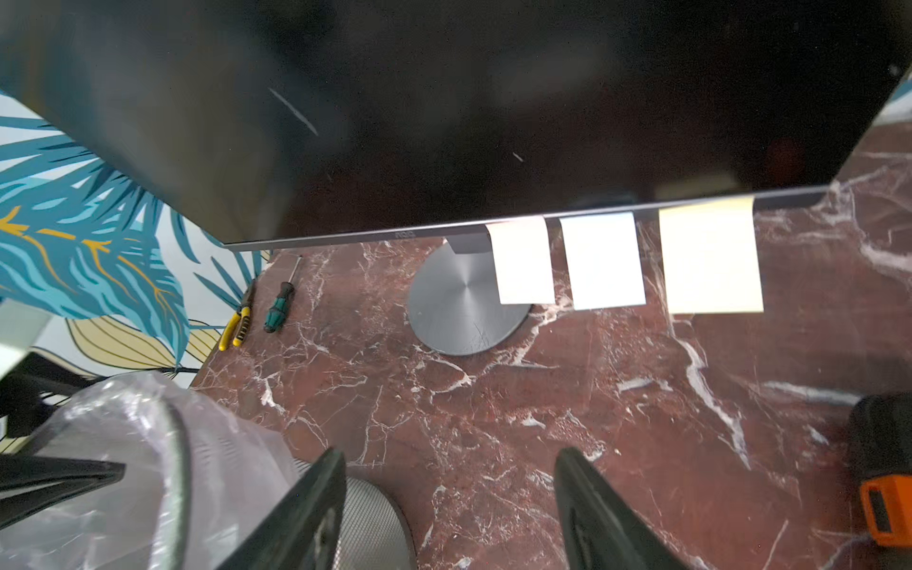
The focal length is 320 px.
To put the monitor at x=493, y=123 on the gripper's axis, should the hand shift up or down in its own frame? Up
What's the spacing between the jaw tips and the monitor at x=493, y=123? 7.3in
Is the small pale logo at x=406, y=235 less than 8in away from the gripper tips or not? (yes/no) No
